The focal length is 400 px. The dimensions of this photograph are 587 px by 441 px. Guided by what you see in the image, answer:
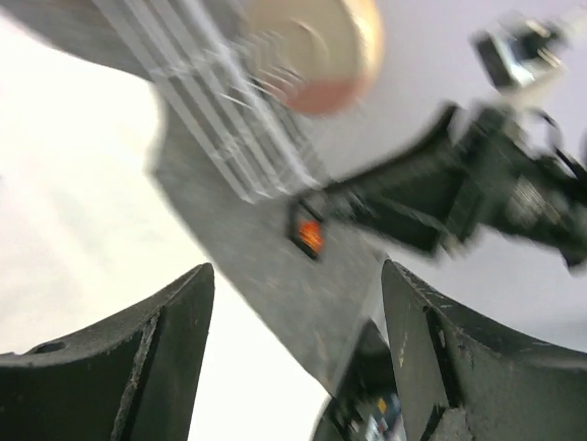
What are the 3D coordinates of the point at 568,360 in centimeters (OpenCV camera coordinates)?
(4.4, 2.2, 6.2)

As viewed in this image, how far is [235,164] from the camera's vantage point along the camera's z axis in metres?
0.519

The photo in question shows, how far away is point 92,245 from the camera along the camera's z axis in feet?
1.056

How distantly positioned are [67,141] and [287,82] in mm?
344

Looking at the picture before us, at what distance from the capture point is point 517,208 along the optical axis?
26.1cm

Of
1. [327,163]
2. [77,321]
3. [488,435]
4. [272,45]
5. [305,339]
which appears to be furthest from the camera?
[327,163]

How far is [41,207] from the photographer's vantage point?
0.300 meters

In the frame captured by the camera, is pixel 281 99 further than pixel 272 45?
Yes

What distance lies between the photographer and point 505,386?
60 millimetres

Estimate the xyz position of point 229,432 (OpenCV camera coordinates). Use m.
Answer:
(-0.058, 0.190, 0.356)

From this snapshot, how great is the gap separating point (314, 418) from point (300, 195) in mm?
309

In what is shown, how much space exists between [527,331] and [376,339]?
364 millimetres

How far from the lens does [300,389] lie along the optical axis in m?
0.452

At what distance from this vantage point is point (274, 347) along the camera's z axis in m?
0.447

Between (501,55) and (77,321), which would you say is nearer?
(501,55)

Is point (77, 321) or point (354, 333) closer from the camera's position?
point (77, 321)

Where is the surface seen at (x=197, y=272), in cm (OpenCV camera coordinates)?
(-3.2, 1.7, 13.2)

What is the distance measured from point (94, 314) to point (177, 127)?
236 mm

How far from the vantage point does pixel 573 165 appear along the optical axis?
263mm

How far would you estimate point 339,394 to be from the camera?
1.671 feet

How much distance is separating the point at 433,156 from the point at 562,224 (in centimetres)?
10.2

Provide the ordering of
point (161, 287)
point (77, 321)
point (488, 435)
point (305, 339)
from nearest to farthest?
1. point (488, 435)
2. point (77, 321)
3. point (161, 287)
4. point (305, 339)

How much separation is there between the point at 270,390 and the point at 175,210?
8.35 inches
